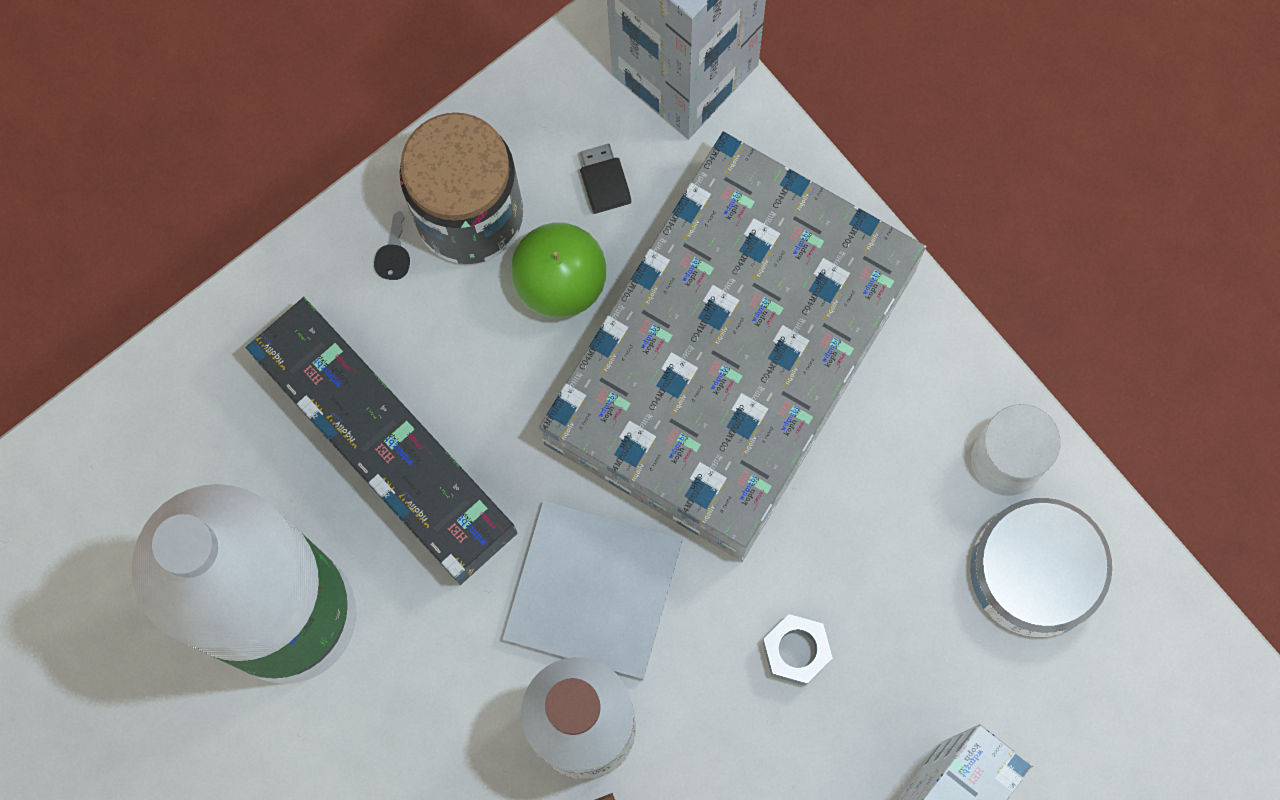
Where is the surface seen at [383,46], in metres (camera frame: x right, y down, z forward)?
(-0.277, -0.382, 2.363)

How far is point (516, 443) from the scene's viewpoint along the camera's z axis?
1417 millimetres

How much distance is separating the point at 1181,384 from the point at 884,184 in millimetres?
374

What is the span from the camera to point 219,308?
1.44 m

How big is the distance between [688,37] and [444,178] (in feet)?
0.58

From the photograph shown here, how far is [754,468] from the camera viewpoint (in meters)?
1.35

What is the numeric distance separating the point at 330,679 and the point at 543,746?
21.1cm

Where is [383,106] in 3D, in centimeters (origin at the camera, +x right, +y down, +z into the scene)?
(-27.6, -31.5, 234.8)

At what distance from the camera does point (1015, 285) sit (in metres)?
2.30

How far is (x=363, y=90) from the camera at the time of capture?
235.3 cm

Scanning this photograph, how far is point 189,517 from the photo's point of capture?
1.09m

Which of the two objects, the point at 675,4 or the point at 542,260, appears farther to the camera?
the point at 542,260

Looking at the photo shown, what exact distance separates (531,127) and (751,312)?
0.697 feet

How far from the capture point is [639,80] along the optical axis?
56.31 inches

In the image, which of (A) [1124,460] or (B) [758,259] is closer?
(B) [758,259]

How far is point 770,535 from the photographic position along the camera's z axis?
1.40 metres
